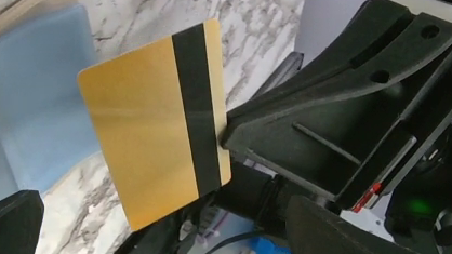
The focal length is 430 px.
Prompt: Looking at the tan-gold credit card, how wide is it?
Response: about 0.052 m

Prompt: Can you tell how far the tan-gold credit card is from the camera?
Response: about 0.153 m

